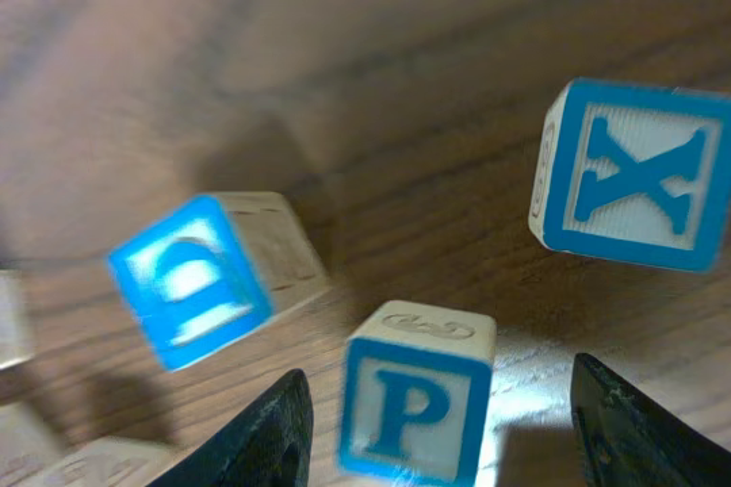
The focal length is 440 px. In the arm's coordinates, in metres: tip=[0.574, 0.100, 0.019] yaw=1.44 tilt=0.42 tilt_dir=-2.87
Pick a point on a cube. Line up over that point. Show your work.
Cube: at (420, 353)
Spot straight below the gripper: (427, 402)
Offset right in the image ≈ 0.000 m
Offset up in the image ≈ 0.013 m
Image right, in the arm's axes = (cos(yaw), sin(yaw)) = (cos(1.44), sin(1.44)) = (0.130, 0.991)
Image up, in the arm's axes = (-sin(yaw), cos(yaw)) = (-0.991, 0.130)
Move = offset right · image right + offset up · image up = 0.000 · (0.130, 0.991) + 0.013 · (-0.991, 0.130) = (-0.013, 0.002) m
New position = tip + move = (0.574, 0.100) + (-0.013, 0.002) = (0.561, 0.102) m
Length of the move = √((-0.013)² + 0.002²) = 0.013 m
Already lined up (within 0.02 m)? 0.013 < 0.02, so yes
